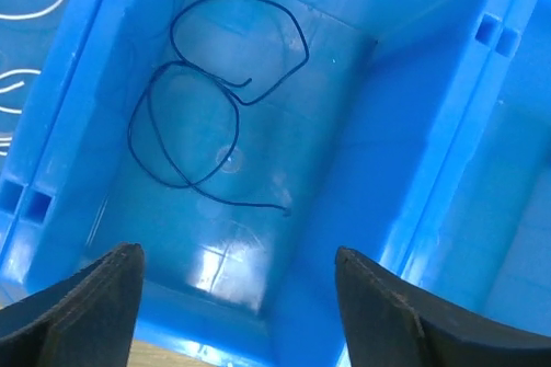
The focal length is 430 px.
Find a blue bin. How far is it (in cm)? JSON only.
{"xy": [346, 147], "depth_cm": 26.6}
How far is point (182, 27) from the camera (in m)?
0.262
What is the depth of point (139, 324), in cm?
22.8
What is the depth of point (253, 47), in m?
0.269
